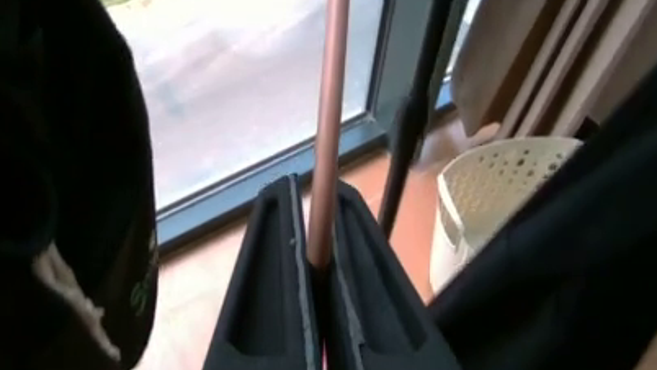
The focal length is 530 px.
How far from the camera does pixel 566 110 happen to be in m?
1.370

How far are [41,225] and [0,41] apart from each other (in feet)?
0.395

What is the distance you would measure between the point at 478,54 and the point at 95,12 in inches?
46.45

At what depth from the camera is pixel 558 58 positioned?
1.293 metres

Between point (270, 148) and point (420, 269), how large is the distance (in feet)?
1.662

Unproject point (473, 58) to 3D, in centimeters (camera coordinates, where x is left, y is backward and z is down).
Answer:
(-36.3, -142.7, -32.2)

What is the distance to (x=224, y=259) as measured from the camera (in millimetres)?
1334

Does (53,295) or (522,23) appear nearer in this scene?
(53,295)

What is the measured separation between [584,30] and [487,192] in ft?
1.287

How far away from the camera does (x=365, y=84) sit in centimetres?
151.6

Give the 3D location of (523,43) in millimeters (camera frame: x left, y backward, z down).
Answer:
(-439, -1283, -320)

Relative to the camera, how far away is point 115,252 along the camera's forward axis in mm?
415

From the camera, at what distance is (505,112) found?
4.930 ft

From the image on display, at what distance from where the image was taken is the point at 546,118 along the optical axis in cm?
141.6

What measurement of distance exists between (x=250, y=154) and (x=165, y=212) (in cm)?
27.2

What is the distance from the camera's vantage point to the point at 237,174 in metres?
1.415

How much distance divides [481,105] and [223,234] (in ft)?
2.510

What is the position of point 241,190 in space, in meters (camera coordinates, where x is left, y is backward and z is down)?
(0.236, -1.399, 0.016)

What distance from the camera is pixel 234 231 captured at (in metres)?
1.382
